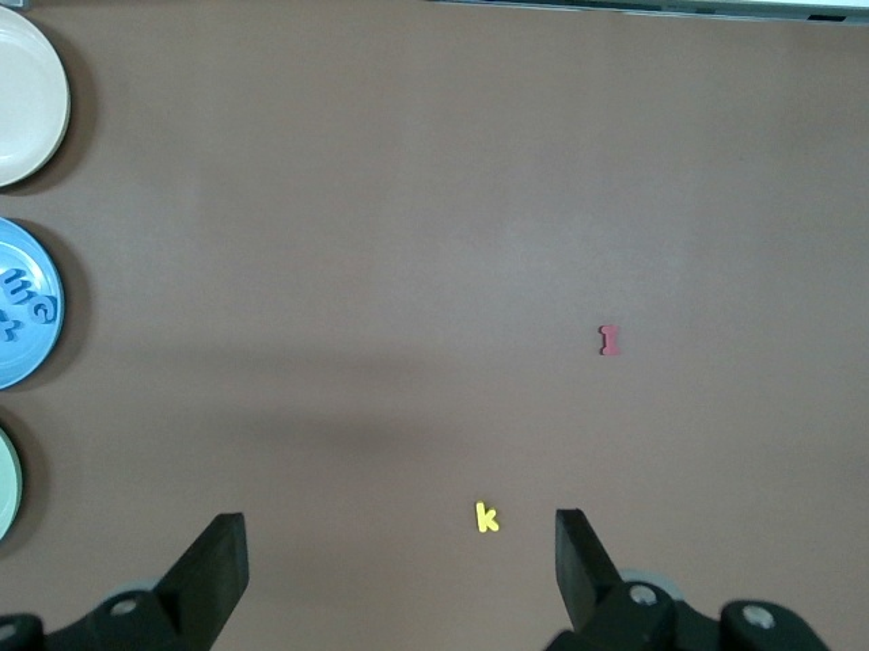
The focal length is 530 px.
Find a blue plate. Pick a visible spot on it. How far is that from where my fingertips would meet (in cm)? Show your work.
Where the fingertips would meet: at (402, 518), depth ≈ 16.4 cm
Blue plate: at (31, 292), depth ≈ 58.3 cm
Ahead = object depth − fingertip depth = 58.3 − 16.4 = 41.9 cm
Right of the fingertips ≈ -44.4 cm
Down from the fingertips ≈ -9.9 cm
Total distance = √(ahead² + right² + down²) = √(41.9² + (-44.4)² + (-9.9)²) = 61.8 cm
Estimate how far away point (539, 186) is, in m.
0.568
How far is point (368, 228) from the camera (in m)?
0.576
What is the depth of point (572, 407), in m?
0.575
